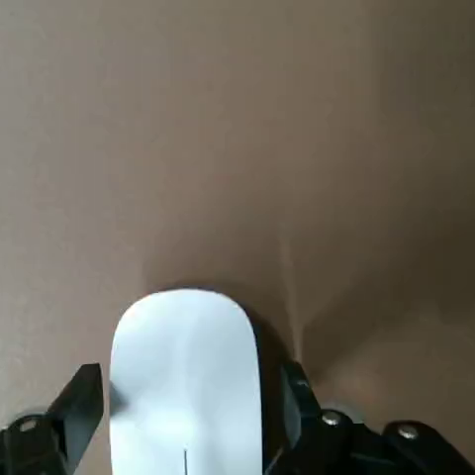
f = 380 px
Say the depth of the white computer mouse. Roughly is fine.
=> 142mm
